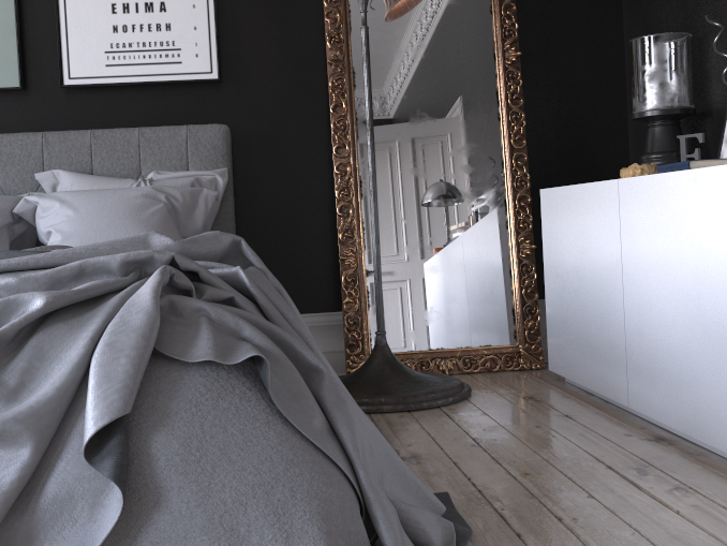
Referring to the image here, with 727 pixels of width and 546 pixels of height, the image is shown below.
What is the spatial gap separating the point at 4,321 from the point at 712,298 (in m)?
1.99

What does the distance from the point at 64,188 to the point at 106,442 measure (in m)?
2.72

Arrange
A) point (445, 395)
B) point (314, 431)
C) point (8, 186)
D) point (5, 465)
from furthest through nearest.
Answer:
1. point (8, 186)
2. point (445, 395)
3. point (314, 431)
4. point (5, 465)

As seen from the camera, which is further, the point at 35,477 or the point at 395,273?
the point at 395,273

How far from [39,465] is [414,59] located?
11.0 ft

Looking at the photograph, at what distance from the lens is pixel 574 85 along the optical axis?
497 centimetres

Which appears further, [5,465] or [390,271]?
[390,271]

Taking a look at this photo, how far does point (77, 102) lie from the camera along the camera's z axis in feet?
15.3

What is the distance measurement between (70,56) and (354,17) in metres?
1.42

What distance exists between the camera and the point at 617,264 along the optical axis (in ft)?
11.7

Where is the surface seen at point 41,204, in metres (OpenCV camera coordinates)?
(-1.41, -0.30, 4.11)

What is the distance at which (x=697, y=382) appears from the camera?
2992 mm

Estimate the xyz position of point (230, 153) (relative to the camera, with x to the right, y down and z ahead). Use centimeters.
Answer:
(-66, -58, 463)

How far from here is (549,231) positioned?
432cm

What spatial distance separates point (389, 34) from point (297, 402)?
3.05m

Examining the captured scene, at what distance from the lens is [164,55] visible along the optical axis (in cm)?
465

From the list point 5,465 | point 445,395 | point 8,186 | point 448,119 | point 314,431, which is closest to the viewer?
point 5,465

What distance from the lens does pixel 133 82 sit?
464 cm

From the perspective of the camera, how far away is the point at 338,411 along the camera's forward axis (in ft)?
7.10

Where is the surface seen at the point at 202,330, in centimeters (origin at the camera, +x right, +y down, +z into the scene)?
(-36, 13, 213)

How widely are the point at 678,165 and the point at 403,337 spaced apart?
1964 mm

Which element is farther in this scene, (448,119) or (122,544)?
(448,119)

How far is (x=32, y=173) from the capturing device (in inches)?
176
